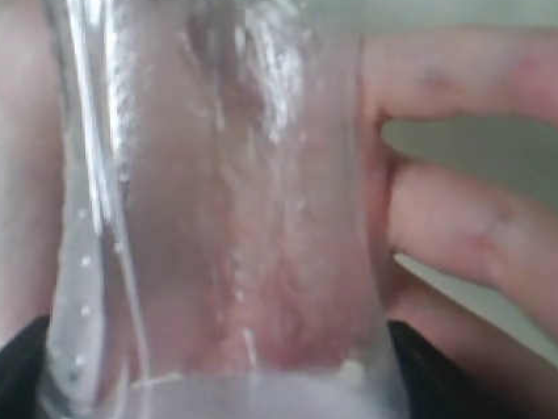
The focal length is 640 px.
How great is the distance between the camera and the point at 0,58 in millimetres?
145

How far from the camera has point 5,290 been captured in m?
0.141

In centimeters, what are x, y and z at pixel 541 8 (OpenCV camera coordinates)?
(6.1, -4.7, 15.8)

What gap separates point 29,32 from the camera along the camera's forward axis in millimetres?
142

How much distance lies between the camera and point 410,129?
0.188 metres

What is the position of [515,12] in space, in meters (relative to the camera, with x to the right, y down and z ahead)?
(0.057, -0.048, 0.162)

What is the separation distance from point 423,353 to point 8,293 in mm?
90

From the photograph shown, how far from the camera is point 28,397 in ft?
0.299

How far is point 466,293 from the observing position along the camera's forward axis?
19.4cm

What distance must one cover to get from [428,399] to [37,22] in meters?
0.113

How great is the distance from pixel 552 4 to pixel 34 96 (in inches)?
4.78

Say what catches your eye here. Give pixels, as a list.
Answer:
- clear bottle [225, 237]

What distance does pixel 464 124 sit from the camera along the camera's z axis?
0.179 m

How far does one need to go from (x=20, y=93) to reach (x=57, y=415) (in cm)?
8.2

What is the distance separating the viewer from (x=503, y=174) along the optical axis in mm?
177
